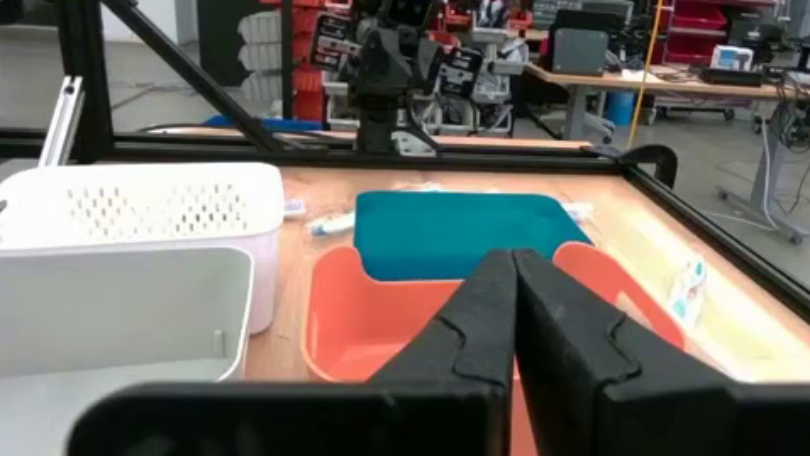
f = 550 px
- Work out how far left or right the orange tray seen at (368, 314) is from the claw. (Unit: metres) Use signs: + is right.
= -0.070
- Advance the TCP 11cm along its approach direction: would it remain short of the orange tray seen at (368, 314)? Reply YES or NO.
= YES.
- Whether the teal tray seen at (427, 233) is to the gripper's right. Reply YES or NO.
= NO.
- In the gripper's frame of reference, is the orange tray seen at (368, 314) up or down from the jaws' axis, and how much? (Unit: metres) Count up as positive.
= -0.166
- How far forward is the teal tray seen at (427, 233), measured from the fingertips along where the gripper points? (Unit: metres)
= 0.362
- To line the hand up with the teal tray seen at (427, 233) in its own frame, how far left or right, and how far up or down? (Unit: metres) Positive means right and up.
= (-0.036, -0.171)
